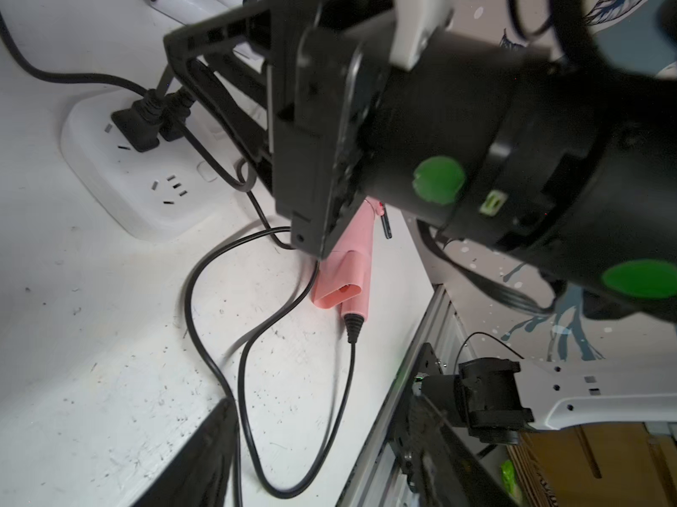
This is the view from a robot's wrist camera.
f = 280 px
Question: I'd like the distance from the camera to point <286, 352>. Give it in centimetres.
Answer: 27.7

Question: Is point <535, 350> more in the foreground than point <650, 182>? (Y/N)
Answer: N

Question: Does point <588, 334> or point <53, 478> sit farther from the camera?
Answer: point <588, 334>

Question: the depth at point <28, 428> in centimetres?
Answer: 13.6

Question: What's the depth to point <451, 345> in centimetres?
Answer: 61.6

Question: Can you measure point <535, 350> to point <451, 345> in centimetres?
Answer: 19.4

